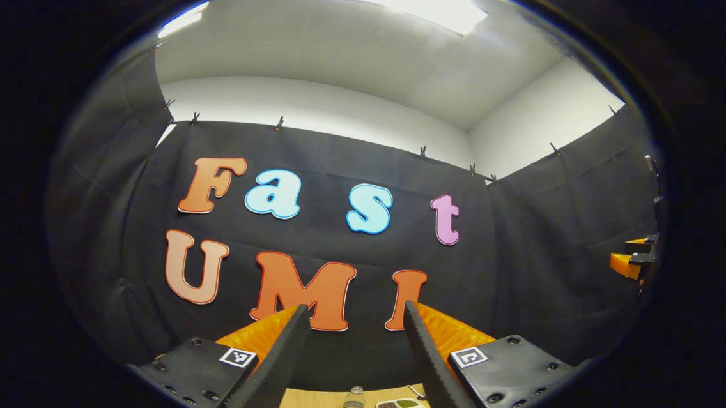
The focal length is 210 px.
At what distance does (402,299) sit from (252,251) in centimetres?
54.8

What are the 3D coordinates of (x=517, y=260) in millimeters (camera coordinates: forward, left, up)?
(677, -688, -268)

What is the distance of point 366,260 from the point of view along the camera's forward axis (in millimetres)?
652

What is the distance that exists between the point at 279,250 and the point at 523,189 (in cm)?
110.6

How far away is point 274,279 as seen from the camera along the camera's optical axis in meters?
0.58

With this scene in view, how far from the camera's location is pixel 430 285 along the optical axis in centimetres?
64.7

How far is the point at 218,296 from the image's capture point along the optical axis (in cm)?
52.0

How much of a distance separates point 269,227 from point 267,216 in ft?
0.15

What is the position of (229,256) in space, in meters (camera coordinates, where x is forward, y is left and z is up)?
(0.578, 0.465, -0.204)

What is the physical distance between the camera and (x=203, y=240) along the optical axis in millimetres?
574

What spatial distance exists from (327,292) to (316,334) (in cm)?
18.7

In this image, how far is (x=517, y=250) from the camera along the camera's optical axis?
2.270ft

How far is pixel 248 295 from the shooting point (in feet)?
1.81

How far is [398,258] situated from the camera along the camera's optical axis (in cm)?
67.2

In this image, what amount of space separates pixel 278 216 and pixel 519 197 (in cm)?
105.2

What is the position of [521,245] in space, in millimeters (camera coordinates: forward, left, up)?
(698, -718, -196)

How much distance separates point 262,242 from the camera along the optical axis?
2.023 ft

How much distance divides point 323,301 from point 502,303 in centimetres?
75.3
